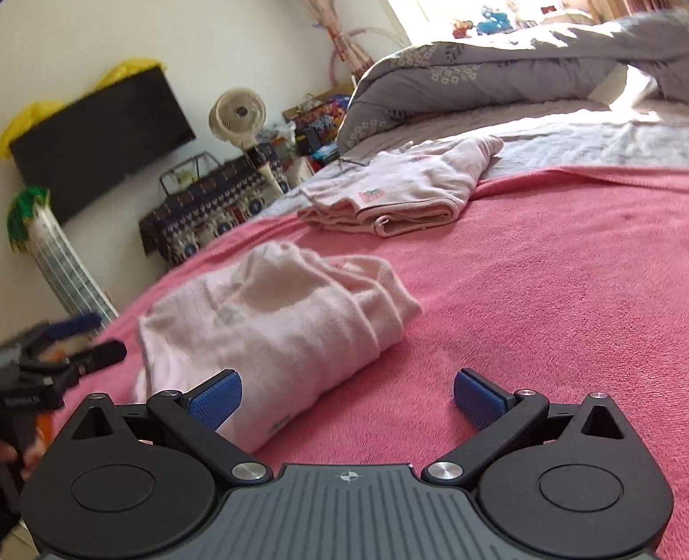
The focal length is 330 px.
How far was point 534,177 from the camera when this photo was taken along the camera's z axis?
0.28 meters

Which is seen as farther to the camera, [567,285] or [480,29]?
[480,29]

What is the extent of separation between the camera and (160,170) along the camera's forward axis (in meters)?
1.46

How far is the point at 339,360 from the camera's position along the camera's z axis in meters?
0.16

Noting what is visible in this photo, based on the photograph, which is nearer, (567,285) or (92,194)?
(567,285)

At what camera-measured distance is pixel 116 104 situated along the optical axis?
1167 mm

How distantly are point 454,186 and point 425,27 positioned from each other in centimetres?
282.1

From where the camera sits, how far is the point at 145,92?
4.165 feet

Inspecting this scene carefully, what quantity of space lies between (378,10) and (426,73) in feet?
5.73

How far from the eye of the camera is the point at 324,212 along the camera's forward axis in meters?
0.39

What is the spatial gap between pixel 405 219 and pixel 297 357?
0.668 feet

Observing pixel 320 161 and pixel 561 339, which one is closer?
pixel 561 339

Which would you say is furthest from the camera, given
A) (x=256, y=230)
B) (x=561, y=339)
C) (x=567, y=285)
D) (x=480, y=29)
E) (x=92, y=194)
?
(x=480, y=29)

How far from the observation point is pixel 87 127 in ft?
3.53

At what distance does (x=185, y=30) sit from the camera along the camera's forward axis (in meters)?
1.44

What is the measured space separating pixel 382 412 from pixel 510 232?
0.565 ft

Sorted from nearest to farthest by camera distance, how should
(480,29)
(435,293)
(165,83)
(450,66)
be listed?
(435,293), (450,66), (165,83), (480,29)

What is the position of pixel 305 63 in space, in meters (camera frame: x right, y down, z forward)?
(-0.303, -1.643, 2.145)

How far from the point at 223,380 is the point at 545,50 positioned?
89.1cm

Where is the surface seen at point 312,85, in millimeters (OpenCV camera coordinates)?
(-244, -1468, 2221)

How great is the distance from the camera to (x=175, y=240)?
1.31 meters

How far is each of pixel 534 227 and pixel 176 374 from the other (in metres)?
0.28

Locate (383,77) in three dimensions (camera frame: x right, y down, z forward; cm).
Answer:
(11.7, -61.3, 87.6)
